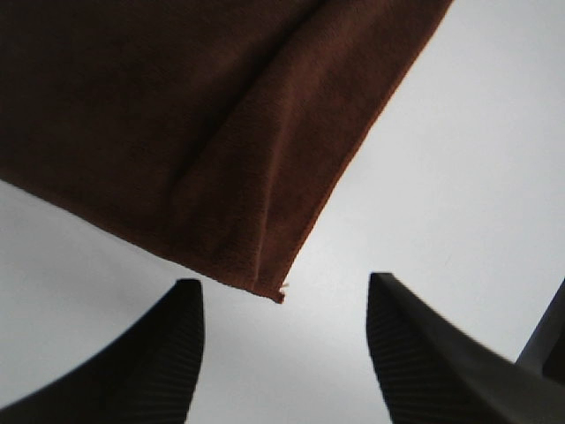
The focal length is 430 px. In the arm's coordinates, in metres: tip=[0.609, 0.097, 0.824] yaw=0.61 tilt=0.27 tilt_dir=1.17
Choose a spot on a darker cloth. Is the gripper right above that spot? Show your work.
Darker cloth: pixel (197, 127)
Where the gripper would land: (241, 231)
Gap right in the image ~ -0.016 m
Gap up in the image ~ 0.043 m
Image right, in the arm's axes = (cos(yaw), sin(yaw)) = (cos(0.61), sin(0.61)) = (0.820, 0.573)
Image up, in the arm's axes = (-sin(yaw), cos(yaw)) = (-0.573, 0.820)
Move = gap right * image right + gap up * image up = -0.016 * (0.820, 0.573) + 0.043 * (-0.573, 0.820) = (-0.038, 0.026) m
Goal = tip + move = (0.609, 0.097) + (-0.038, 0.026) = (0.571, 0.123) m
Distance to move = sqrt((-0.038)**2 + 0.026**2) = 0.046 m
Lined up (within 0.02 m)? 0.046 >= 0.02, so no
